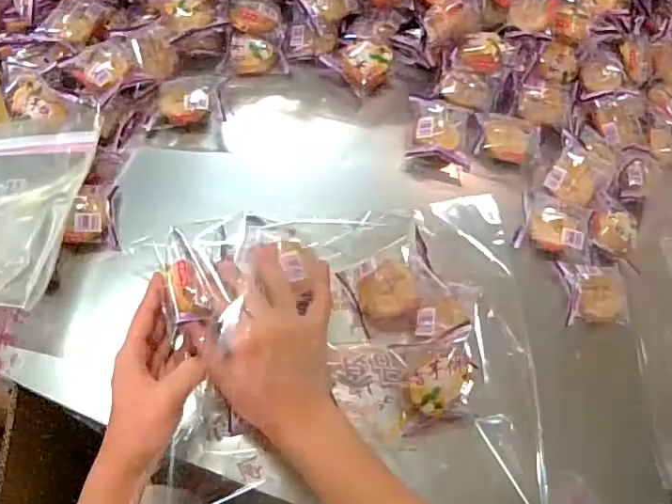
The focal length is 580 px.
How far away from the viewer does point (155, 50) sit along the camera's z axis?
623 mm

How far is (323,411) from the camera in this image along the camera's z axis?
16.99 inches

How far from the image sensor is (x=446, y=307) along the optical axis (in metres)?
0.52

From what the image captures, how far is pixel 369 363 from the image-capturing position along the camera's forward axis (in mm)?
520

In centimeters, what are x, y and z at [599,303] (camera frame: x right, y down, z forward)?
(27.4, 4.6, 55.7)

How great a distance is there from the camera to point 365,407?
50.4 centimetres

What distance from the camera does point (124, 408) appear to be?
0.41 m

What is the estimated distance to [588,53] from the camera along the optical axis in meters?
0.66

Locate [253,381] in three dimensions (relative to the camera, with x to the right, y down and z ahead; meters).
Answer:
(-0.062, 0.096, 0.422)

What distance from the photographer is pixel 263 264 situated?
0.47 meters

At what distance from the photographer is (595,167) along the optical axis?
62.3 cm
